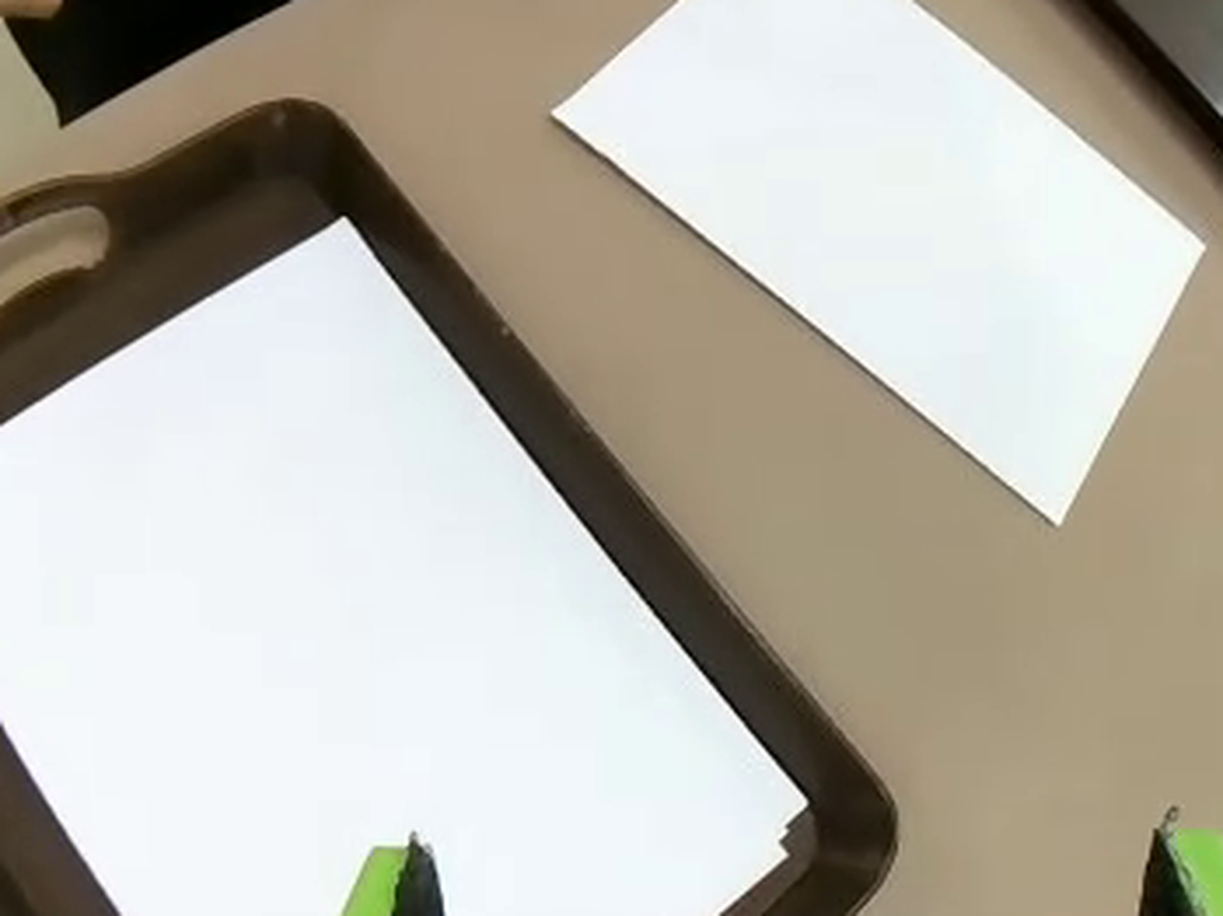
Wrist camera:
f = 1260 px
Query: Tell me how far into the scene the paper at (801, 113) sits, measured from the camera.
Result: The paper at (801, 113) sits about 0.595 m away.
